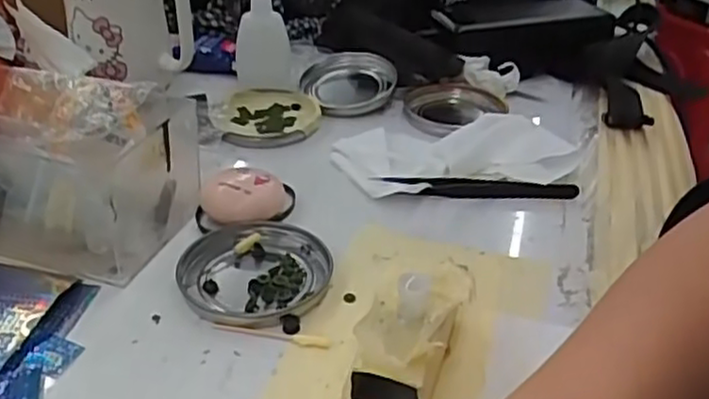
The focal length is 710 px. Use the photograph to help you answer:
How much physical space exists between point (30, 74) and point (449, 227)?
0.27 meters

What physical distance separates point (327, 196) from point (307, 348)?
14.5cm

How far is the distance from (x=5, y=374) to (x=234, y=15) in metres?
0.43

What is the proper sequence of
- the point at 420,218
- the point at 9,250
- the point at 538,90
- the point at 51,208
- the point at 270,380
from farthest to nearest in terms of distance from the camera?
the point at 538,90
the point at 420,218
the point at 9,250
the point at 51,208
the point at 270,380

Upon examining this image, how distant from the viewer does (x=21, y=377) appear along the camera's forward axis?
0.31 m

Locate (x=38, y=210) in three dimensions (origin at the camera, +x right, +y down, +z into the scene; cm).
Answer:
(-16.3, 0.6, 36.5)

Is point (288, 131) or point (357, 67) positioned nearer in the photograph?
point (288, 131)

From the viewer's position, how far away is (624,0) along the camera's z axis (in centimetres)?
83.7

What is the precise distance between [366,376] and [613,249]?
0.638ft

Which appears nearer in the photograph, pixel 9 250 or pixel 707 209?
pixel 707 209

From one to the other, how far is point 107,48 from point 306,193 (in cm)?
20.4

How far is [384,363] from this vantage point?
28.2 cm

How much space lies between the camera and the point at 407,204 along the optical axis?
442 mm

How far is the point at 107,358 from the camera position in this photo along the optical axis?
329 mm

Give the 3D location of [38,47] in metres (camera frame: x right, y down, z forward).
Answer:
(-0.226, -0.109, 0.504)

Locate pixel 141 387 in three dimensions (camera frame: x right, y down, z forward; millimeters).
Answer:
(-94, 83, 313)

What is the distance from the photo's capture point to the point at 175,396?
30.8 centimetres

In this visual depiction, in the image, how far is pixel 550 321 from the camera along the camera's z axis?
0.36 m

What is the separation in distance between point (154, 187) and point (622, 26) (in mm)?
485

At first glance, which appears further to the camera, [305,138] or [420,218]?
[305,138]

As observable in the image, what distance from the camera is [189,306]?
35.6 centimetres

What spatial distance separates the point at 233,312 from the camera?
0.35 m

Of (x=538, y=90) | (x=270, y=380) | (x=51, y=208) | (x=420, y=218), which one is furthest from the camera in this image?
(x=538, y=90)
